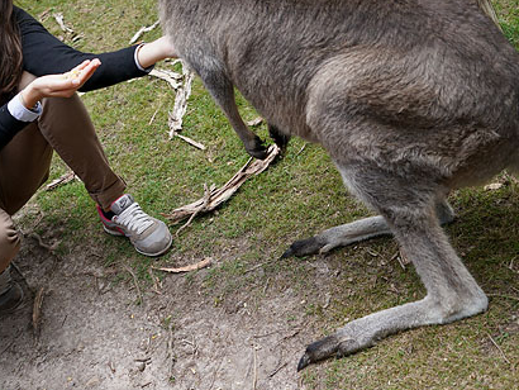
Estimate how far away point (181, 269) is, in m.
2.934
